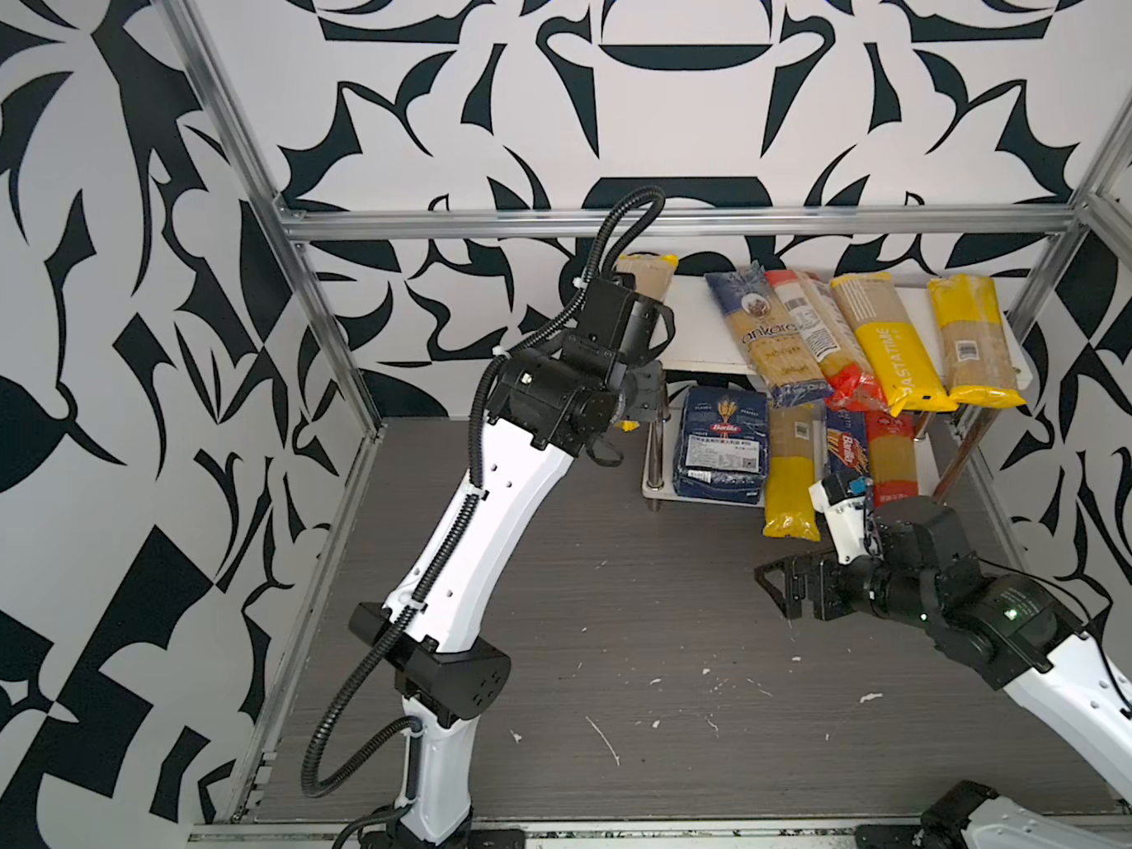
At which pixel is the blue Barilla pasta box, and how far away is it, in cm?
(722, 451), 101.7 cm
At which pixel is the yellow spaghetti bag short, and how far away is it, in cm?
(978, 366), 77.1 cm
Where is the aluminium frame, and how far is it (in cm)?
(1070, 219), 93.8 cm
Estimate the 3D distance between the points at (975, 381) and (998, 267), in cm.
38.7
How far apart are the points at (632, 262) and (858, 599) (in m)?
0.51
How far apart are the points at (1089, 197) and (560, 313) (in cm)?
85.0
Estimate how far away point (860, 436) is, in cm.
107.9
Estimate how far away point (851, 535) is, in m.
0.64
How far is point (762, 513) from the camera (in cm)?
100.3
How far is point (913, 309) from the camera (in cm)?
89.8
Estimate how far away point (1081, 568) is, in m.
0.95
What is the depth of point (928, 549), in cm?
52.5
